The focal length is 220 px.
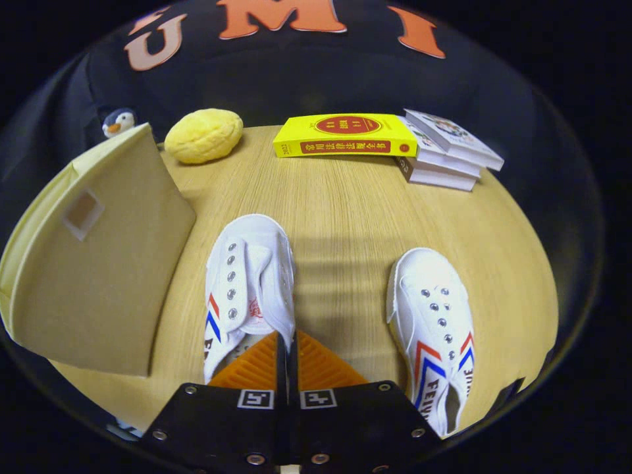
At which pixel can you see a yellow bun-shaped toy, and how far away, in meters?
(204, 135), 0.313 meters

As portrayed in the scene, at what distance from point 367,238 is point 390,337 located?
131 mm

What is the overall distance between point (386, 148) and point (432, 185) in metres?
0.11

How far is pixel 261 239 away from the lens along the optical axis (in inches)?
6.24

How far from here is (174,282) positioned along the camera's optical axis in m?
0.20

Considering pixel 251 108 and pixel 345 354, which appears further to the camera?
pixel 251 108

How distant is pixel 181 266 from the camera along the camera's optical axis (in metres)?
0.21

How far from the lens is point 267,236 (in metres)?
0.16

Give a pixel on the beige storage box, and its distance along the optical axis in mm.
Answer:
(101, 263), 102 mm

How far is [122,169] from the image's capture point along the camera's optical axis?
0.395ft

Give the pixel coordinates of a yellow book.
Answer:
(343, 135)

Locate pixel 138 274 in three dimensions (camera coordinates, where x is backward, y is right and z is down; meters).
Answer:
(-0.148, -0.163, 0.039)

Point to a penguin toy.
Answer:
(118, 122)

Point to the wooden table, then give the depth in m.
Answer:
[345,210], 0.284 m

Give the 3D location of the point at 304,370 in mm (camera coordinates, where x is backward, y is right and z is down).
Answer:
(-88, -3, 75)

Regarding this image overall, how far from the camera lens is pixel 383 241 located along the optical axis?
0.25m

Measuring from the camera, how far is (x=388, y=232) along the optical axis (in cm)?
26.1

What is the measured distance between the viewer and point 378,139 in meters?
0.33

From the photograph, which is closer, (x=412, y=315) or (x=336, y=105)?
(x=412, y=315)

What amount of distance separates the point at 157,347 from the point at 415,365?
0.779ft

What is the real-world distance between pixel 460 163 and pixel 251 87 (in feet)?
1.93
